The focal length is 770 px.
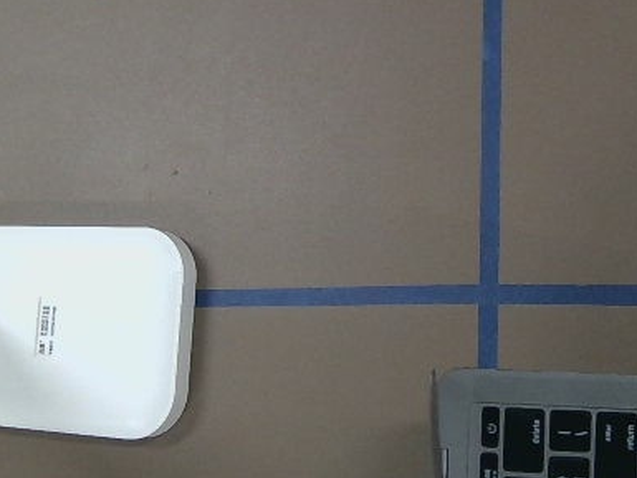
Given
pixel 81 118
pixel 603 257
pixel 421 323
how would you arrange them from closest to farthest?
1. pixel 603 257
2. pixel 421 323
3. pixel 81 118

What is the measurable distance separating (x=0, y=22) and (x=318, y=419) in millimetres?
336

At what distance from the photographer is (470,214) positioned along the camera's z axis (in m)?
0.392

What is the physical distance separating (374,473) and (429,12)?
24.7cm

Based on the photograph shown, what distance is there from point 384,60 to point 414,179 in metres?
0.069

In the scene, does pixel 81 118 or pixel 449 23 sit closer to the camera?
pixel 449 23

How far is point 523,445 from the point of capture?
358mm

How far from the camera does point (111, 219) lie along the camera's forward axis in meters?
0.474

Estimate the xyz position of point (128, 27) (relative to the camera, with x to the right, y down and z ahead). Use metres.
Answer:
(-0.115, -0.129, 0.489)

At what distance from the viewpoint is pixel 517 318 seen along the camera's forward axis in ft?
1.233

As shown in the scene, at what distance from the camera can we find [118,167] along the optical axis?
477 mm

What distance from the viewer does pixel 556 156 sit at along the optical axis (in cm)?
38.0

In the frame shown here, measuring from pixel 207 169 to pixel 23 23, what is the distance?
6.76 inches

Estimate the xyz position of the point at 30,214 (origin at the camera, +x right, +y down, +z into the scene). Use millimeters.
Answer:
(-179, -15, 497)

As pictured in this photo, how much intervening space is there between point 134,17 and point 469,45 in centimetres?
21.0

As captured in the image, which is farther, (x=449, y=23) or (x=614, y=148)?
(x=449, y=23)

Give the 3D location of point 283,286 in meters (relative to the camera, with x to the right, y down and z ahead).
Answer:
(-0.019, 0.027, 0.426)

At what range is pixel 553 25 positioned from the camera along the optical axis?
1.280 ft

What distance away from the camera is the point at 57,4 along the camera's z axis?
1.680 feet

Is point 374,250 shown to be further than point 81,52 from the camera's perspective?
No

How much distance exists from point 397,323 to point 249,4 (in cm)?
20.7

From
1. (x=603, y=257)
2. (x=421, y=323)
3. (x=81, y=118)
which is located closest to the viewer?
(x=603, y=257)

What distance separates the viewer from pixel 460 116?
402mm
